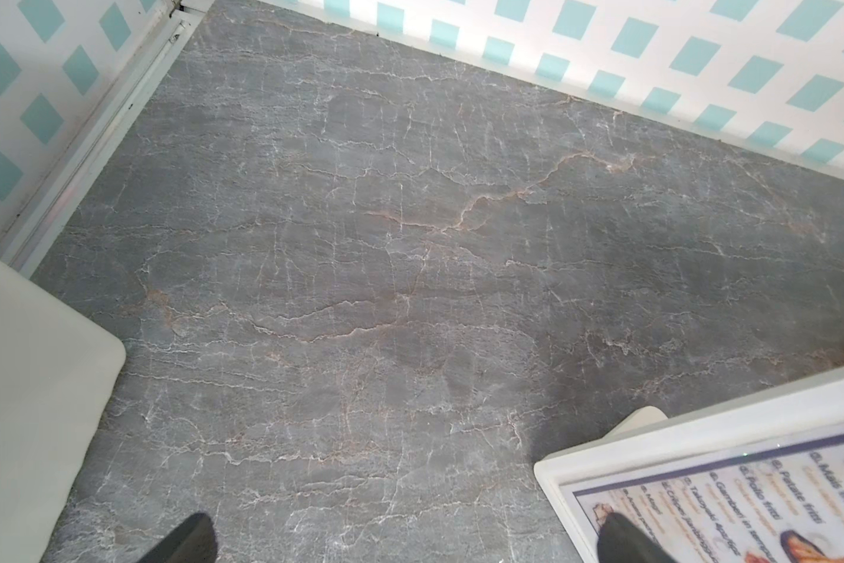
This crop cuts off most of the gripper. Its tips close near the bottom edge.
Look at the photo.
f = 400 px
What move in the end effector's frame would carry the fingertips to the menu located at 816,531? 149 millimetres right, 42 millimetres down, 31 millimetres forward.
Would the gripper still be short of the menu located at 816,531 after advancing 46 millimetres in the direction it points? No.
